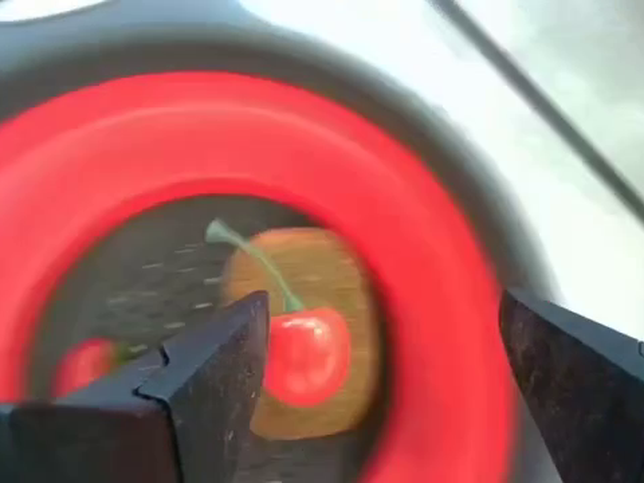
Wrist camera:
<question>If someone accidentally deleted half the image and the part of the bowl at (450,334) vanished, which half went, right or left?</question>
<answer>right</answer>
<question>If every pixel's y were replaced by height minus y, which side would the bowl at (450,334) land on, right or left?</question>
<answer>right</answer>
